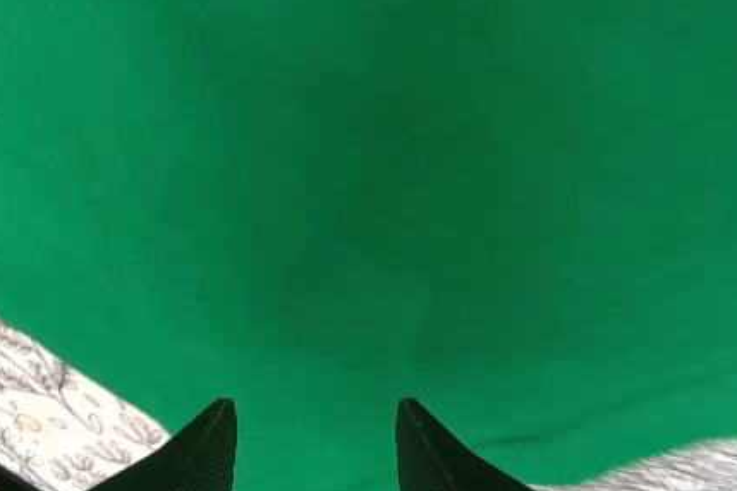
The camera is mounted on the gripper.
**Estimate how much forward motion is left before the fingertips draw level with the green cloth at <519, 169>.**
approx. 1.6 centimeters

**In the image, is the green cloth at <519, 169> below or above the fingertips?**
above

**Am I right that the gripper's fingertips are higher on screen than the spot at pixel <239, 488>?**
yes

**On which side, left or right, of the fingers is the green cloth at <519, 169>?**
right

